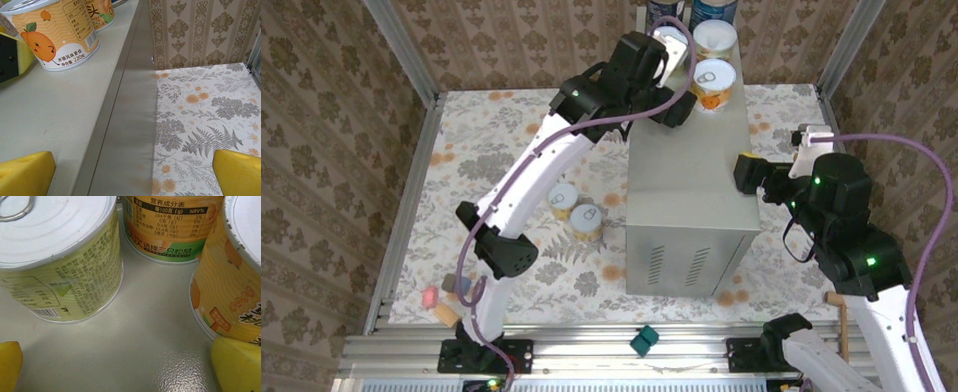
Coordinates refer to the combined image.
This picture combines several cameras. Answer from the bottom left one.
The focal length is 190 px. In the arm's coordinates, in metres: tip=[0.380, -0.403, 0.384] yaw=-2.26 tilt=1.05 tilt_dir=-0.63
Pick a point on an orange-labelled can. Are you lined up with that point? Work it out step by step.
Orange-labelled can: pixel (236, 264)
Where the gripper would land if it went straight down: (118, 354)
Error right in the picture ≈ 0.046 m
Error up in the picture ≈ 0.015 m
Picture right, in the arm's axes = (cos(yaw), sin(yaw)) = (cos(-2.26), sin(-2.26)) = (-0.636, -0.772)
Picture up, in the arm's axes = (-sin(yaw), cos(yaw)) = (0.772, -0.636)
Move = error right × picture right + error up × picture up = 0.046 × (-0.636, -0.772) + 0.015 × (0.772, -0.636) = (-0.018, -0.045) m
New position = tip + move = (0.380, -0.403) + (-0.018, -0.045) = (0.362, -0.448) m
Distance to move = √((-0.018)² + (-0.045)²) = 0.048 m
Lined up (within 0.02 m)? 0.048 ≥ 0.02, so no
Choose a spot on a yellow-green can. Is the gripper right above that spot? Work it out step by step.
Yellow-green can: pixel (47, 245)
Where the gripper would land if it went straight down: (118, 354)
Error right in the picture ≈ -0.020 m
Error up in the picture ≈ 0.024 m
Picture right, in the arm's axes = (cos(yaw), sin(yaw)) = (cos(-2.26), sin(-2.26)) = (-0.636, -0.772)
Picture up, in the arm's axes = (-sin(yaw), cos(yaw)) = (0.772, -0.636)
Move = error right × picture right + error up × picture up = -0.020 × (-0.636, -0.772) + 0.024 × (0.772, -0.636) = (0.031, 0.000) m
New position = tip + move = (0.380, -0.403) + (0.031, 0.000) = (0.411, -0.403) m
Distance to move = √(0.031² + 0.000²) = 0.031 m
Lined up (within 0.02 m)? 0.031 ≥ 0.02, so no
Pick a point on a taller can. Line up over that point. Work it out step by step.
Taller can: pixel (169, 210)
Where the gripper would land if it went straight down: (118, 354)
Error right in the picture ≈ 0.032 m
Error up in the picture ≈ 0.056 m
Picture right, in the arm's axes = (cos(yaw), sin(yaw)) = (cos(-2.26), sin(-2.26)) = (-0.636, -0.772)
Picture up, in the arm's axes = (-sin(yaw), cos(yaw)) = (0.772, -0.636)
Move = error right × picture right + error up × picture up = 0.032 × (-0.636, -0.772) + 0.056 × (0.772, -0.636) = (0.023, -0.060) m
New position = tip + move = (0.380, -0.403) + (0.023, -0.060) = (0.403, -0.463) m
Distance to move = √(0.023² + (-0.060)²) = 0.064 m
Already lined up (within 0.02 m)? 0.064 ≥ 0.02, so no
